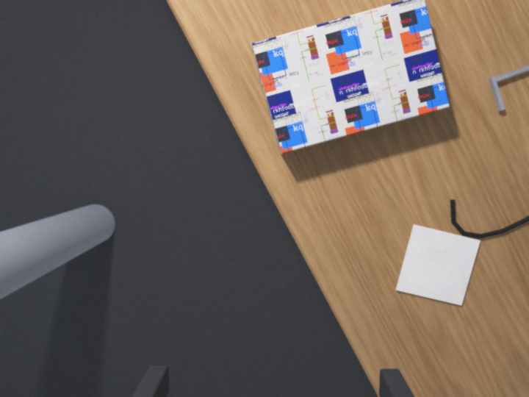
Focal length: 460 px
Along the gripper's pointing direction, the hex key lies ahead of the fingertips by 19 centimetres.
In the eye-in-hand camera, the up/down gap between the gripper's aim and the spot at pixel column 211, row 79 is 14 centimetres up.
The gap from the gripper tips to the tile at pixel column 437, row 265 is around 23 centimetres.
